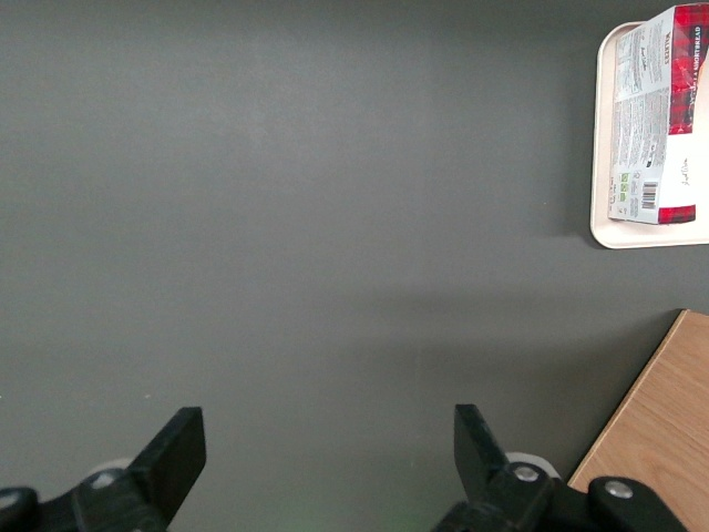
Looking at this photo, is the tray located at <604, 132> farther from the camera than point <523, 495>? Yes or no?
yes
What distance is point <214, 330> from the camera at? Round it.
59 cm
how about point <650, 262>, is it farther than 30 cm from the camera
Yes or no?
yes
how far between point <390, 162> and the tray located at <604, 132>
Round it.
27 cm
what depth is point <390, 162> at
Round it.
54 cm
